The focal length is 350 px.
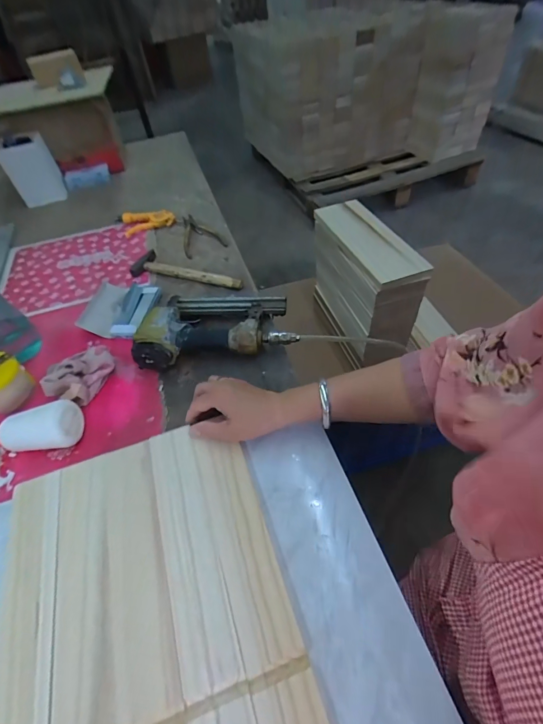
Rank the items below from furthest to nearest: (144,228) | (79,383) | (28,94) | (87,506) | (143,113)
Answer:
1. (143,113)
2. (28,94)
3. (144,228)
4. (79,383)
5. (87,506)

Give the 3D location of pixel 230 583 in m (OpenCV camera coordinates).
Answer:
(-0.042, 0.226, 0.356)

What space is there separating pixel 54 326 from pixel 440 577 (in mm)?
741

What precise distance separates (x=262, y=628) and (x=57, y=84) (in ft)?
4.526

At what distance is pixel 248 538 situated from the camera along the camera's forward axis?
385 millimetres

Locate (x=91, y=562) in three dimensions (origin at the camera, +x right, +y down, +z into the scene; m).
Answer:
(-0.199, 0.222, 0.385)

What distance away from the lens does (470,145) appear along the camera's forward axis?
6.792ft

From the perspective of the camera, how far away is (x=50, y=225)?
40.28 inches

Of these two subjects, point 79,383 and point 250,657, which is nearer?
point 250,657

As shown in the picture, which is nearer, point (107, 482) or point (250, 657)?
point (250, 657)

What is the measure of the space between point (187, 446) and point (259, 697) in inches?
10.05

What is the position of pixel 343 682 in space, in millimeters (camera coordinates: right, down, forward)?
(63, 282, 307)

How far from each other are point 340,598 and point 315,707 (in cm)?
8.4

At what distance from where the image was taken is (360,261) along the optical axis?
63.7 cm

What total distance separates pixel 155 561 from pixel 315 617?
6.92 inches

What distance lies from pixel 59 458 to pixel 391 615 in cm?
45.6

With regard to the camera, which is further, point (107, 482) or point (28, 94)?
point (28, 94)

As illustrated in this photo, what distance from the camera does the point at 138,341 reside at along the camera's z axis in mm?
527

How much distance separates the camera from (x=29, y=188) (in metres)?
0.959

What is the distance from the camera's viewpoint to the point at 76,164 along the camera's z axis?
105.5 cm

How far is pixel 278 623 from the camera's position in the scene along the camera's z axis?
1.106 ft

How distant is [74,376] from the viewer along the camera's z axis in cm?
53.0

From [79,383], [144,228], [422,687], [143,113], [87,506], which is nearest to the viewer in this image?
[422,687]
